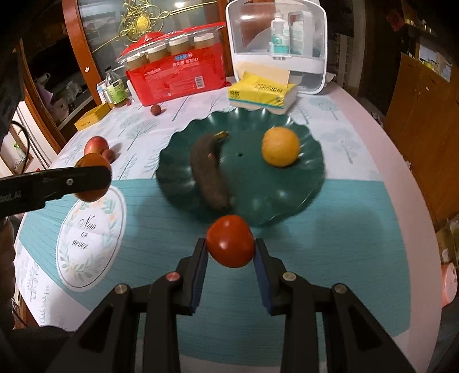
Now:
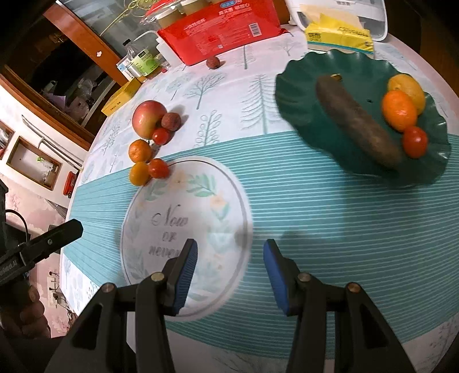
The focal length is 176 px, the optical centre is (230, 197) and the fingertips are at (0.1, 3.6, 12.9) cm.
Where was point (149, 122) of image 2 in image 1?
[94, 154]
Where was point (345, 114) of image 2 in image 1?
[195, 170]
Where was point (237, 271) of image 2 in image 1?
[110, 261]
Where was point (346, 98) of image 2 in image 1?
[206, 156]
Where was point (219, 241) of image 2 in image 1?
[106, 241]
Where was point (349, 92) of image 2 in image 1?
[225, 148]
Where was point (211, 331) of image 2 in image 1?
[91, 300]
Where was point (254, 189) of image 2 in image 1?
[131, 214]
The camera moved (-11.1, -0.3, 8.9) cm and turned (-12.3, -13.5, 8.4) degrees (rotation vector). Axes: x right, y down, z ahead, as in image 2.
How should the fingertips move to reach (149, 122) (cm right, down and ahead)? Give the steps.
Same point in image 1: (94, 154)
Lens distortion: too large to triangulate
Depth: about 23.7 cm
Right of the camera: about -12.8 cm
Down from the camera: about -11.7 cm
Offset = (right, down, depth) - fingertips = (-12.8, -11.7, 23.7) - (0.1, 3.6, 12.9) = (-12.9, -15.3, 10.8) cm
Between the fingers? no
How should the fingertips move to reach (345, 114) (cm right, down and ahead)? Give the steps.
Same point in image 1: (195, 170)
Lens distortion: too large to triangulate
Depth: about 12.4 cm
Right of the camera: about 10.8 cm
Down from the camera: about -7.7 cm
Offset = (right, down, depth) - fingertips = (10.8, -7.7, 12.4) - (0.1, 3.6, 12.9) = (10.7, -11.3, -0.5) cm
Between the fingers? no
